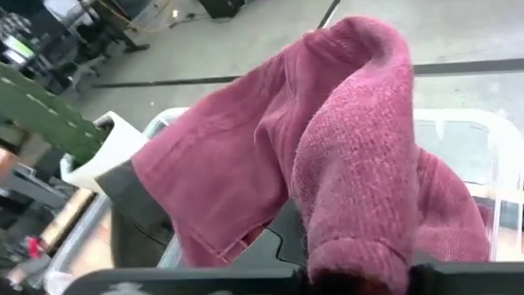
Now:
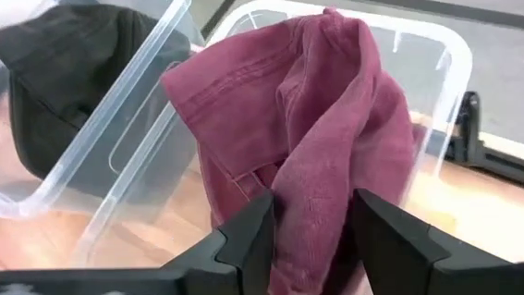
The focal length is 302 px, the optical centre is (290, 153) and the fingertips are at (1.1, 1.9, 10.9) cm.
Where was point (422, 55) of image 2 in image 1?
[470, 140]
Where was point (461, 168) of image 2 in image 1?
out of view
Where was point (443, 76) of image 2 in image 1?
[496, 156]
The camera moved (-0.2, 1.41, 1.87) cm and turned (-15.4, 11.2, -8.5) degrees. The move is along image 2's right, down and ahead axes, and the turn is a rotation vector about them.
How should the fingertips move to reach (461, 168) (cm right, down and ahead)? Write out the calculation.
Same point in image 1: out of view, so can't triangulate
Estimated depth ~ 29.8 cm
Right of the camera ~ 17.1 cm
Down from the camera ~ 1.5 cm
From the fingertips = (right, down, depth) - fingertips = (17.1, 1.5, 29.8) - (1.1, 1.9, 10.9) = (16.0, -0.4, 18.9) cm
If I closed now, would that point be between the fingertips? no
